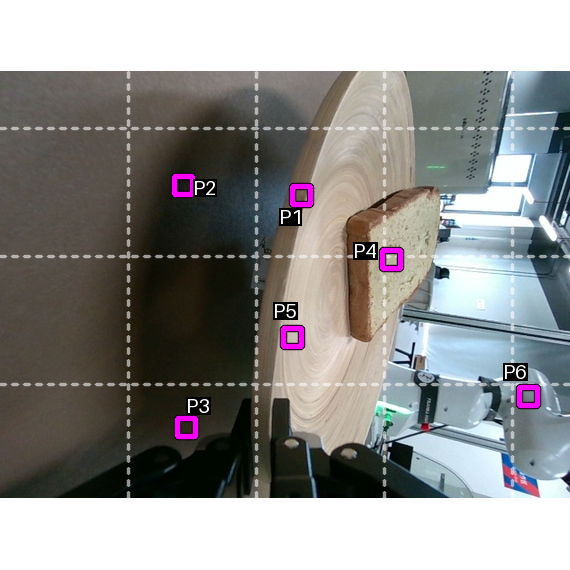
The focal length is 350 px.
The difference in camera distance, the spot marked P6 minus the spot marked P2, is 58.1 cm.
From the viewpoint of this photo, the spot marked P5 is 18.8 cm away.
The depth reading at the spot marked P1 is 12.5 cm.
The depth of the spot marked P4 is 24.0 cm.
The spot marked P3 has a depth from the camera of 17.2 cm.
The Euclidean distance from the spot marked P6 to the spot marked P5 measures 77.4 cm.
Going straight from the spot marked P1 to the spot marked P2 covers 5.7 cm.
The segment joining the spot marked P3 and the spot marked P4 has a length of 16.7 cm.
